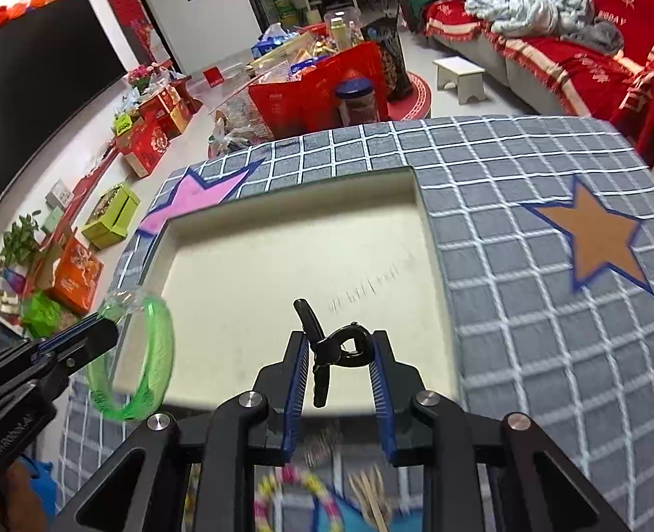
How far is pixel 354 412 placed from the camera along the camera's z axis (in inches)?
6.47

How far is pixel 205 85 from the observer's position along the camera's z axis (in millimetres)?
744

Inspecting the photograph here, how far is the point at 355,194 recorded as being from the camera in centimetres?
29.6

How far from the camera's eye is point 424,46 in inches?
82.11

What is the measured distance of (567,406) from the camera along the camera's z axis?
5.77 inches

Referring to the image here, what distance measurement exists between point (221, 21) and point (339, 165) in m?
4.734

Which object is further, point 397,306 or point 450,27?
point 450,27

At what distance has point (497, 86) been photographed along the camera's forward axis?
132.4cm

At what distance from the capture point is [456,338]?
0.172 m

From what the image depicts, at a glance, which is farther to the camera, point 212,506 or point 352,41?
point 352,41

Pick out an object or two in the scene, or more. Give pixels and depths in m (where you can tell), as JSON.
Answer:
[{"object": "grey checked cloth", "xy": [543, 273], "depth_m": 0.209}, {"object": "blurred bead bracelet", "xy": [295, 518]}, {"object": "tray", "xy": [270, 268], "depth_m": 0.286}, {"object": "orange star", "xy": [604, 239]}, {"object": "black hair clip", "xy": [332, 348], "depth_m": 0.121}]

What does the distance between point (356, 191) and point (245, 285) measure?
5.53 inches

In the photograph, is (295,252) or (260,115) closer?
(295,252)

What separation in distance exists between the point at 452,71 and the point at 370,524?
1.746m

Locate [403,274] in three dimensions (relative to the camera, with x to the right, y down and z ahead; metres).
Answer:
(0.062, 0.007, 0.245)

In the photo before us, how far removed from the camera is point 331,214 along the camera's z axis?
30.6cm

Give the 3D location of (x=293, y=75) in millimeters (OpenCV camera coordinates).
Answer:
(-101, -556, 768)

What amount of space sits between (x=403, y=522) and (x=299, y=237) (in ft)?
0.855
